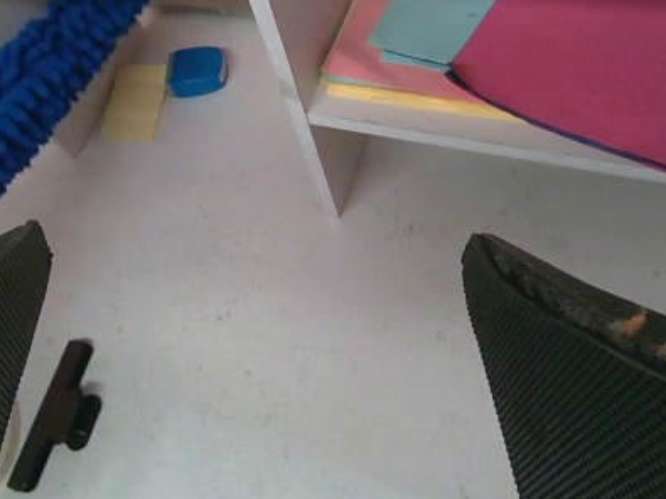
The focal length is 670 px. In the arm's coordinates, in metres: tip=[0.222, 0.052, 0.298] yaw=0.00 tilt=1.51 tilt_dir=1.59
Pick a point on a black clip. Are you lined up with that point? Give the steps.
Black clip: at (66, 418)
Going straight down, the gripper lands at: (386, 490)
Gap right in the image ~ -0.205 m
Gap up in the image ~ 0.049 m
Image right, in the arm's axes = (cos(yaw), sin(yaw)) = (cos(0.00), sin(0.00)) = (1.000, 0.000)
Image up, in the arm's axes = (-sin(yaw), cos(yaw)) = (0.000, 1.000)
Move = gap right * image right + gap up * image up = -0.205 * (1.000, 0.000) + 0.049 * (0.000, 1.000) = (-0.205, 0.049) m
Target = tip + move = (0.222, 0.052) + (-0.205, 0.049) = (0.017, 0.101) m
Distance to move = sqrt((-0.205)**2 + 0.049**2) = 0.211 m
Lined up (within 0.02 m)? 0.211 >= 0.02, so no
